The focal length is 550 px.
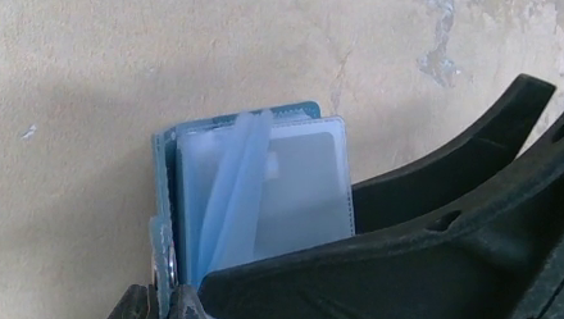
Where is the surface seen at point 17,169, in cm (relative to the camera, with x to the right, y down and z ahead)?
(-9.6, 0.3, 18.7)

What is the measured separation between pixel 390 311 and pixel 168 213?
0.07 meters

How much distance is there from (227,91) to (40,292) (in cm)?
11.6

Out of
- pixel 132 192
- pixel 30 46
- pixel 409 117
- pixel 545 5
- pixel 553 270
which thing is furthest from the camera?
pixel 545 5

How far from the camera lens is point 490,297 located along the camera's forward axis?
14.5cm

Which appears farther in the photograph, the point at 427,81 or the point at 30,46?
the point at 427,81

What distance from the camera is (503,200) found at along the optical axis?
136mm

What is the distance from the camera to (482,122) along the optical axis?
213 millimetres

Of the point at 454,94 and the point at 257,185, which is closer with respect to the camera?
the point at 257,185

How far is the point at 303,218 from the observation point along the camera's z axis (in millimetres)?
170

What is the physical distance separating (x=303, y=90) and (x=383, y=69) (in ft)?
0.19

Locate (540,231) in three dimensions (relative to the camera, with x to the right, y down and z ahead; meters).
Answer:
(0.060, 0.017, 0.140)

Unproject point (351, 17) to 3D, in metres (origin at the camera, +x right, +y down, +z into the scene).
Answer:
(0.033, -0.071, 0.293)

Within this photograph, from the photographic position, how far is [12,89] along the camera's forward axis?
187 mm

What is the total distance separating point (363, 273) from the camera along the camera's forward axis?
15.1cm

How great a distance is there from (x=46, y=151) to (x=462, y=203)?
0.14m

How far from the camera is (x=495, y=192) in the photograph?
0.462ft

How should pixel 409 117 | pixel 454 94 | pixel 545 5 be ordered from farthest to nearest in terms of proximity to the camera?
pixel 545 5
pixel 454 94
pixel 409 117

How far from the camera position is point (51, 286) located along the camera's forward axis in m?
0.19

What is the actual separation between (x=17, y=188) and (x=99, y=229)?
0.04 m

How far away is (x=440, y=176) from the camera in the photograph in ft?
0.70

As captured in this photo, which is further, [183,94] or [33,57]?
[183,94]

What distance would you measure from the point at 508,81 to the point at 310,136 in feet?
0.83
